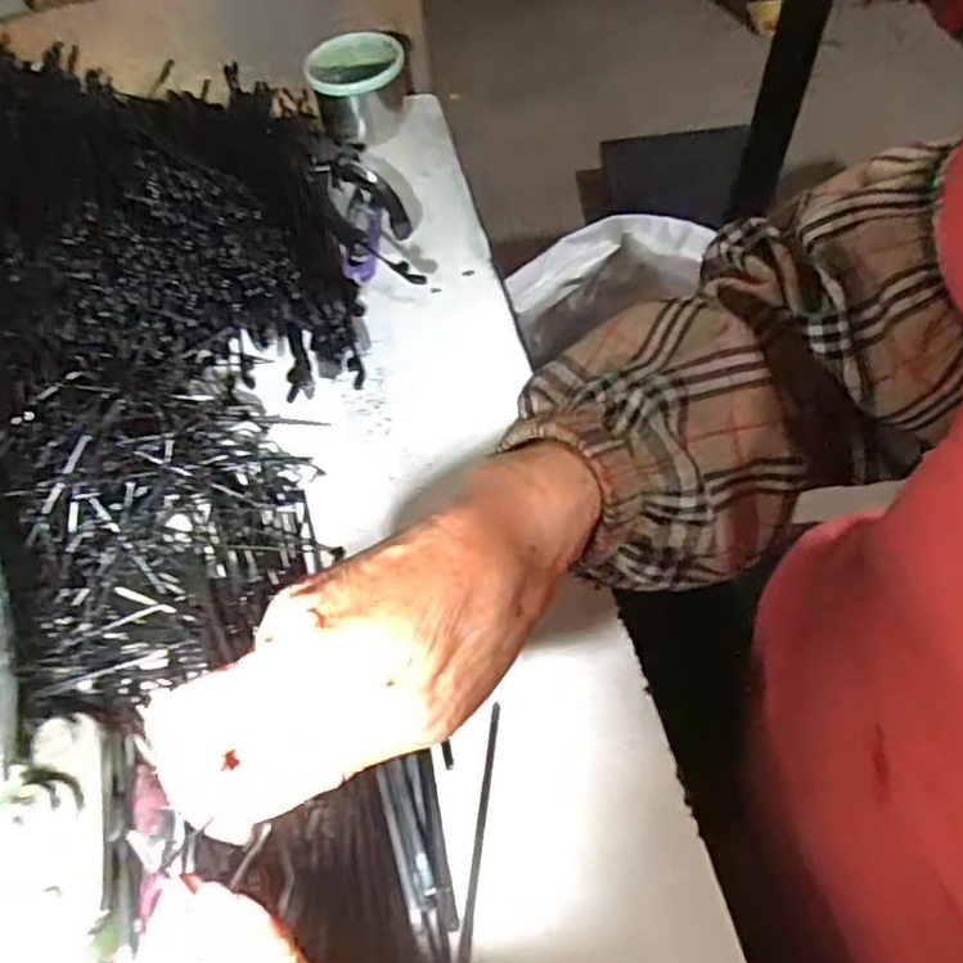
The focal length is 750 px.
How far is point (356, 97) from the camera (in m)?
0.517
